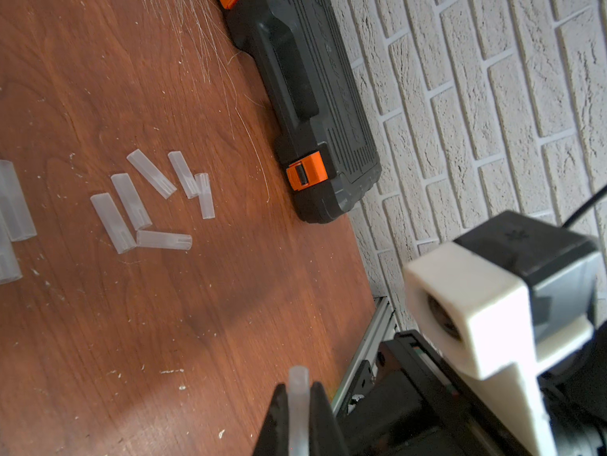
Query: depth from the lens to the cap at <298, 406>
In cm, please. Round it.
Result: 8 centimetres.
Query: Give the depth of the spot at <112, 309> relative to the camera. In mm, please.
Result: 180 millimetres.
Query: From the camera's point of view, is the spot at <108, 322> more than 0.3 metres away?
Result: No.
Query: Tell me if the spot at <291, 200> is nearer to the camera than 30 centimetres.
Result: No.
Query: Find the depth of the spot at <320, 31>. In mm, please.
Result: 439 millimetres.
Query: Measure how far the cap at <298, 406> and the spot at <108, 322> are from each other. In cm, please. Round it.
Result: 16 centimetres.
